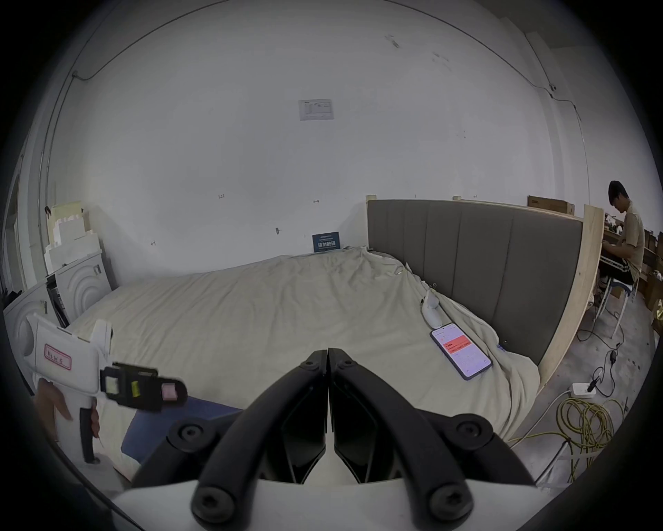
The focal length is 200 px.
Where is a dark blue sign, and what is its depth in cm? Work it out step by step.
Location: (323, 242)
Edge pixels: (313, 243), (339, 240)
Size in the image = sqrt((339 - 313)^2 + (243 - 240)^2) = 26 px
Physical size: about 17.6 cm
Depth = focal length * physical size / size in the image = 200 * 17.6 / 26 = 135.4 cm
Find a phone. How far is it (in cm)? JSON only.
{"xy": [466, 356], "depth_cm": 32.8}
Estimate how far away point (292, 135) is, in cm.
105.1
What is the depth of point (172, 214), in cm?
102.9
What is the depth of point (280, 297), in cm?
69.5
